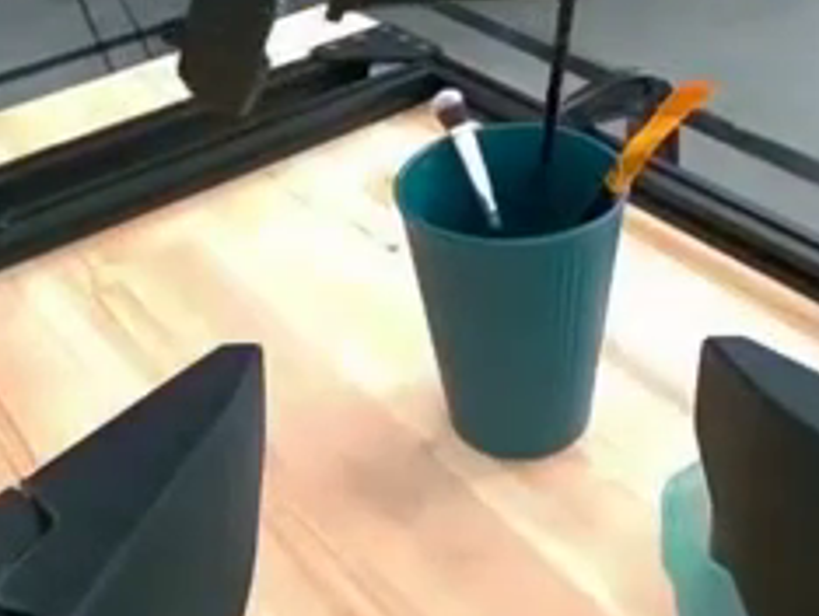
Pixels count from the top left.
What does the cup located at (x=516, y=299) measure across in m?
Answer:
Roughly 0.066 m.
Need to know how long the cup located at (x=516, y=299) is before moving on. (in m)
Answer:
Roughly 0.127 m.
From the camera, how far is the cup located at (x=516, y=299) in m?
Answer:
Roughly 0.380 m.
